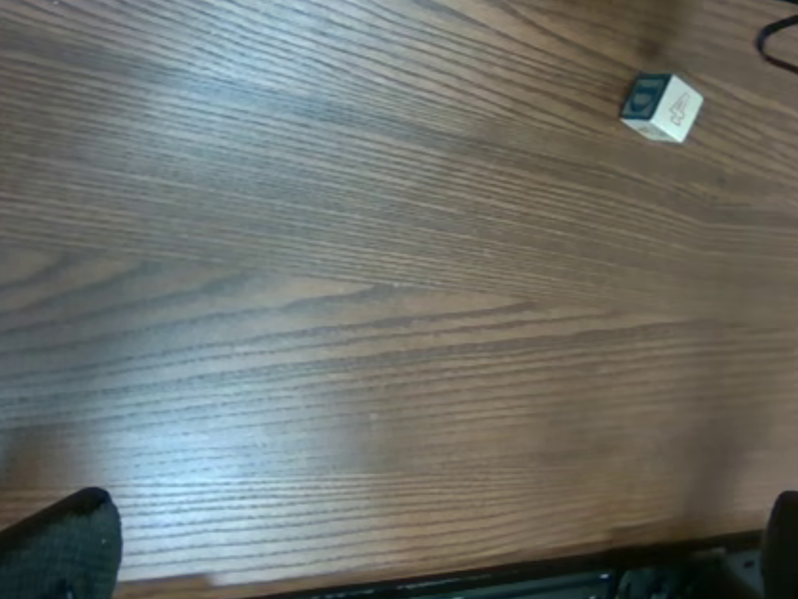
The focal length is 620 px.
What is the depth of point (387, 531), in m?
0.405
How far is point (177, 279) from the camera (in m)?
0.303
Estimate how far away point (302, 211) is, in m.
0.318
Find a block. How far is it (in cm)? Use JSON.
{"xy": [660, 112], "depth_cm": 35.6}
